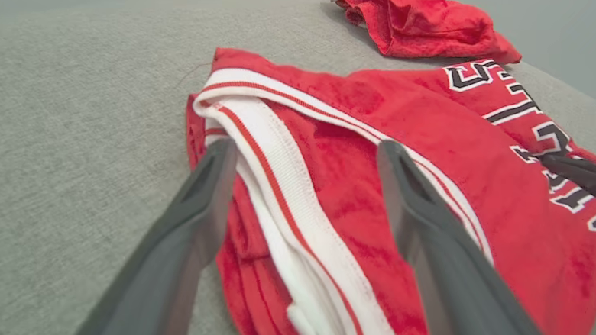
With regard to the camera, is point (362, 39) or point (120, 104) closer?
point (120, 104)

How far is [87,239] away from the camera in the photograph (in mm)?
153

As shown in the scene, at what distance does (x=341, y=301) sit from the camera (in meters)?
0.13

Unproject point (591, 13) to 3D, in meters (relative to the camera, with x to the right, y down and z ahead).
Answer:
(0.705, -0.368, 0.815)

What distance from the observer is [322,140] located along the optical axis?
184mm

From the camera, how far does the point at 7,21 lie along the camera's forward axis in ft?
0.89

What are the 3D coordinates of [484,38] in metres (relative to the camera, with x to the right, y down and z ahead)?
(0.178, -0.122, 0.336)

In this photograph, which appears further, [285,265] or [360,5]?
[360,5]

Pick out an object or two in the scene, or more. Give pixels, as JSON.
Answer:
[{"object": "jersey", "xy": [367, 113]}]

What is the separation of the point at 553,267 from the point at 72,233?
0.20 meters

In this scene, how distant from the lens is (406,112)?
20.6 cm

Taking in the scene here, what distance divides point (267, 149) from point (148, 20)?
8.35 inches

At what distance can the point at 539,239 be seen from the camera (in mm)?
163

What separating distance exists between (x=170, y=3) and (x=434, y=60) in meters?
0.25

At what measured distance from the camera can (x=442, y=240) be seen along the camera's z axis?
7.3 centimetres

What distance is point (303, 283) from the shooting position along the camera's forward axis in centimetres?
13.5

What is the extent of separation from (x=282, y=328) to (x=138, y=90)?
0.17m

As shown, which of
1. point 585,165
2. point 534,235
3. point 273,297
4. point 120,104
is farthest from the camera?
point 120,104
